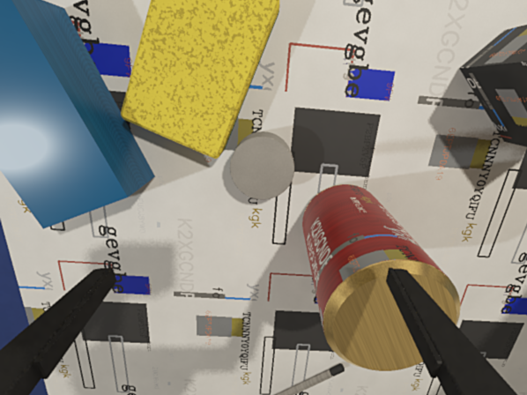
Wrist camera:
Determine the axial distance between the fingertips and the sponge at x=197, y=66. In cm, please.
11.4cm.
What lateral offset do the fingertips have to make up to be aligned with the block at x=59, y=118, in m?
0.116m to the left.
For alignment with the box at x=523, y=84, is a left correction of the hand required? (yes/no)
No.
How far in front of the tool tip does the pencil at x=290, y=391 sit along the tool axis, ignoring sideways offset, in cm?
10.7cm.
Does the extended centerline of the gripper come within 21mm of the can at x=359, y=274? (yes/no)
No.
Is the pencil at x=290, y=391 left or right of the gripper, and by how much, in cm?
2.1cm to the right.
